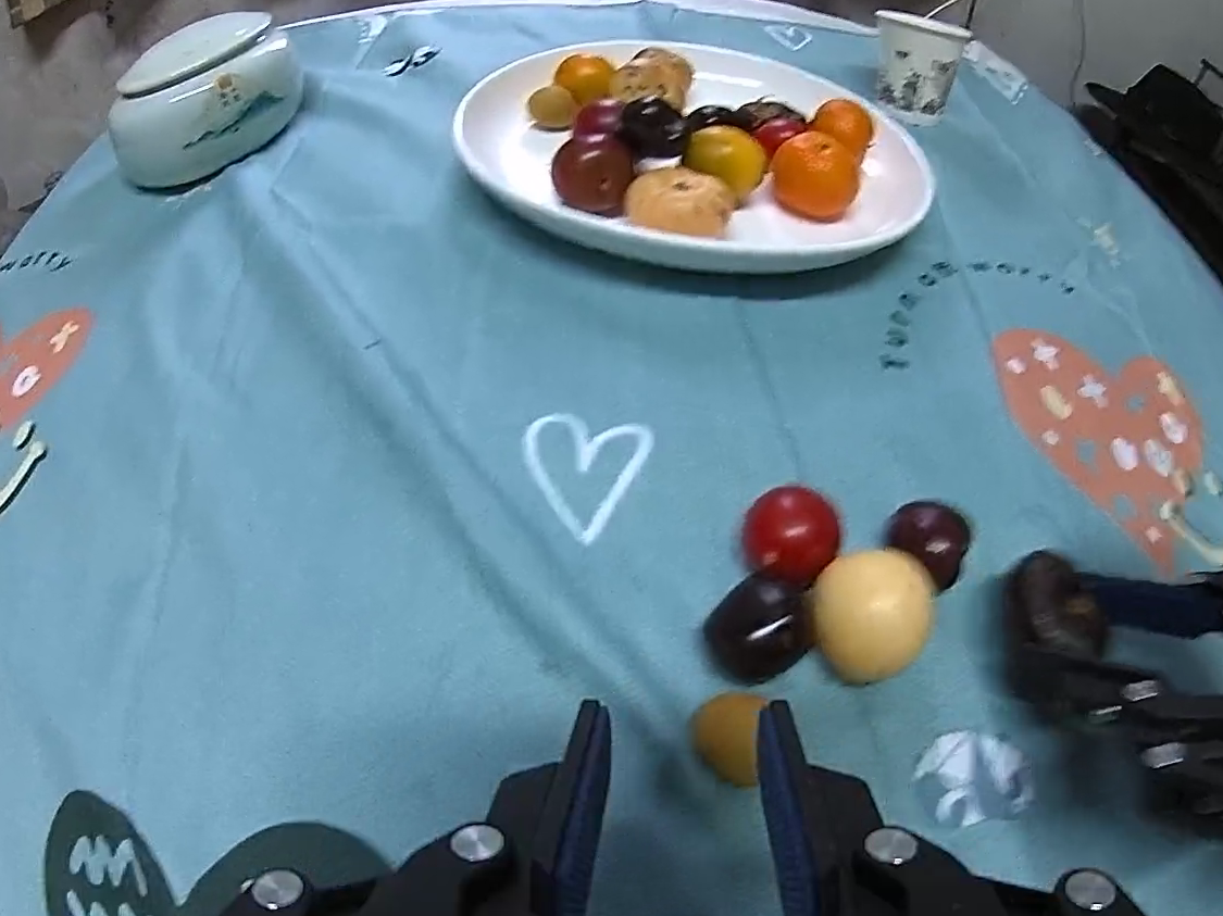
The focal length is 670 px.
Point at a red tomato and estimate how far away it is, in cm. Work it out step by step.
Location: (793, 530)
Edges: (743, 518), (839, 550)
Size in pixels = √((839 - 743)² + (550 - 518)²) = 101 px
Actual size ≈ 3.1 cm
Depth = focal length · actual size / size in pixels = 670 · 3.1 / 101 = 20.6 cm
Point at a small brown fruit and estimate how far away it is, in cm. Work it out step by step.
Location: (731, 737)
Edges: (719, 779), (731, 692)
Size in pixels = √((731 - 719)² + (779 - 692)²) = 88 px
Actual size ≈ 2.4 cm
Depth = focal length · actual size / size in pixels = 670 · 2.4 / 88 = 18.3 cm
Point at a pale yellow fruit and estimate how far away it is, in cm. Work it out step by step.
Location: (872, 617)
Edges: (868, 549), (878, 681)
Size in pixels = √((878 - 868)² + (681 - 549)²) = 132 px
Actual size ≈ 3.8 cm
Depth = focal length · actual size / size in pixels = 670 · 3.8 / 132 = 19.3 cm
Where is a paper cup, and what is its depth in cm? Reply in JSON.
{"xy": [918, 66], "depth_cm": 36.0}
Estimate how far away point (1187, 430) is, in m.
0.287
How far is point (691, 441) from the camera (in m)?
0.231
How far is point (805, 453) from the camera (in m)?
0.236
